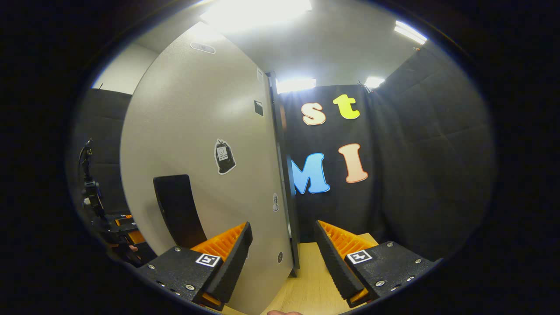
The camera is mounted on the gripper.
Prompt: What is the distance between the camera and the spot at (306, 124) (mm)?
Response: The camera is 1019 mm from the spot at (306, 124).

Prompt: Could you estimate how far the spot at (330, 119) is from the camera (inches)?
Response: 39.0 in, roughly.

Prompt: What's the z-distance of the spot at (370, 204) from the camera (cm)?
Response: I'd say 76.0 cm.

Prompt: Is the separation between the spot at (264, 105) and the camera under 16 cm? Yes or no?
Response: no

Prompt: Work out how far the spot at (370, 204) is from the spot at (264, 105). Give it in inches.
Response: 36.3 in or so.

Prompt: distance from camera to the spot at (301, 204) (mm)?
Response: Somewhere near 867 mm.

